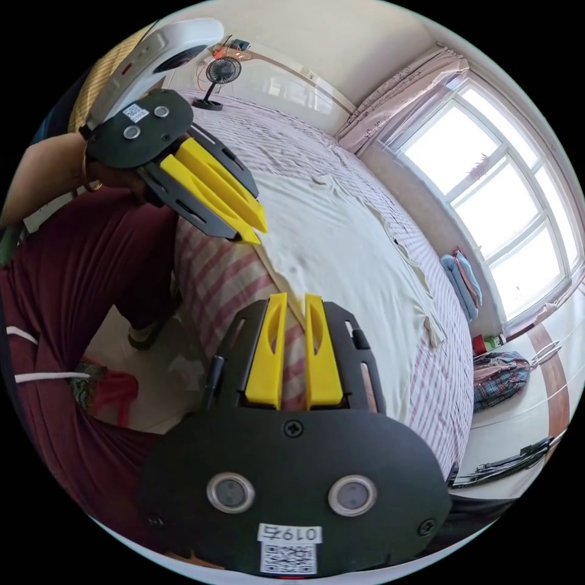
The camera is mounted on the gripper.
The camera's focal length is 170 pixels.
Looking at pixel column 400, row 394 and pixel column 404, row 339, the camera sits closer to pixel column 400, row 394.
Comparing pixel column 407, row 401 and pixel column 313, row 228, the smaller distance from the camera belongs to pixel column 407, row 401.
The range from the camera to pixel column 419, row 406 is 27.8 centimetres.
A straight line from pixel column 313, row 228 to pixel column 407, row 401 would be 39.8 centimetres long.
